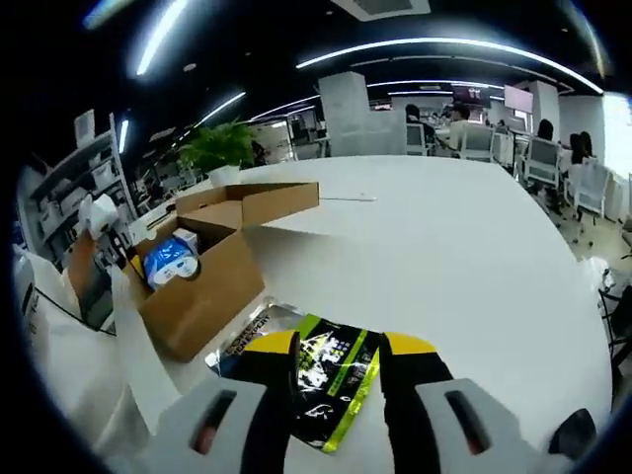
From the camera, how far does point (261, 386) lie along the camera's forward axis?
0.190 feet

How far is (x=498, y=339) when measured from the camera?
5.48 inches

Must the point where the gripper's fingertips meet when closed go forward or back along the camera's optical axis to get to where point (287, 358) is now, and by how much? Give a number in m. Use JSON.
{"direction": "back", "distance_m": 0.049}

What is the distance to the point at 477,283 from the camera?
0.21 metres

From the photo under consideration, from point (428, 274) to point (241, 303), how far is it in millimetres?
238

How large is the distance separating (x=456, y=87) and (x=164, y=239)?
3.64 meters

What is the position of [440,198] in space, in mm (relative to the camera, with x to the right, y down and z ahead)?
(244, -96, 418)

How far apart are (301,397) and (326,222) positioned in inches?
12.45

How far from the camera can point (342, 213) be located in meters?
0.43

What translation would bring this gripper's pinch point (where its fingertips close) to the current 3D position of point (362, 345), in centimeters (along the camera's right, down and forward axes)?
(1.6, 4.0, 4.6)

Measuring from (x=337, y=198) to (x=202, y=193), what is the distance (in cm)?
34.7

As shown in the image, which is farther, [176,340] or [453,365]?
[176,340]

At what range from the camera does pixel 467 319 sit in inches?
6.73

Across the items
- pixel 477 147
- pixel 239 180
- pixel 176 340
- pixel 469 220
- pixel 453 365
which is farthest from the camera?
pixel 477 147

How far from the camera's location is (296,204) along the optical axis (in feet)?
1.00

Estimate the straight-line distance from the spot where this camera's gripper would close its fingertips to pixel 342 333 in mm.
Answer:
70

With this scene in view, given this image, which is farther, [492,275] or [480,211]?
[480,211]

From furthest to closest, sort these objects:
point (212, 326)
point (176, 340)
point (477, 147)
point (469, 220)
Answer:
point (477, 147)
point (469, 220)
point (212, 326)
point (176, 340)

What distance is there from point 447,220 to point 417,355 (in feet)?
1.06

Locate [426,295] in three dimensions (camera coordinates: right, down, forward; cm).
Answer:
(10.5, 6.1, 21.2)

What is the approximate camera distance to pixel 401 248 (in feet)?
0.96

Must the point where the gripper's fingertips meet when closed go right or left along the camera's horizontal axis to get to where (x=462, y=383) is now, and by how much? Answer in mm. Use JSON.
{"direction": "right", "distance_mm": 36}

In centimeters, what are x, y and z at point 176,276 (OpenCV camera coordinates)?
(-15.8, 3.6, 16.3)

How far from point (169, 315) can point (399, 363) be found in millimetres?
214

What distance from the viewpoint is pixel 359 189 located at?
54.1 cm

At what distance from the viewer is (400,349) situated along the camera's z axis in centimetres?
8.5

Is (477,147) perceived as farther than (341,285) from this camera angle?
Yes
